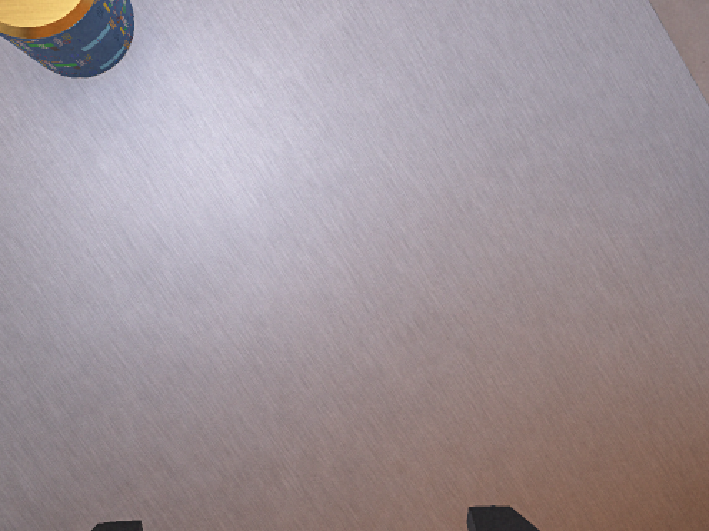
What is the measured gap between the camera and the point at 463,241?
0.511m

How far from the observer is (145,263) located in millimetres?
483

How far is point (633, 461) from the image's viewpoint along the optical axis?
1.771 feet

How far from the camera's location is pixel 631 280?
0.530 metres

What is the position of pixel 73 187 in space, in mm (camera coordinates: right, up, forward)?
(-169, 47, 473)

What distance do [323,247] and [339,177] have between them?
1.76 inches

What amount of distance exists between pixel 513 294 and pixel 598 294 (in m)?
0.057

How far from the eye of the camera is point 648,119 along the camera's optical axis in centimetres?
52.3

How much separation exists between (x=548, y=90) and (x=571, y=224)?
87 millimetres

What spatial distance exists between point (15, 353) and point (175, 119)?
0.563 feet

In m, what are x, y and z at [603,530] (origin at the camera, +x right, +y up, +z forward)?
(0.167, -0.178, 0.540)

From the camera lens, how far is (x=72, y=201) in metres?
0.474

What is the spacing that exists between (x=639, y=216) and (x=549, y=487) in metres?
0.188

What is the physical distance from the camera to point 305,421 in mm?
505

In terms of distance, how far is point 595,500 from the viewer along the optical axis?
1.765ft

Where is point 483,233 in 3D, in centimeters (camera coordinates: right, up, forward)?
(8.3, 2.1, 51.2)

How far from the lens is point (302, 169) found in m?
0.492
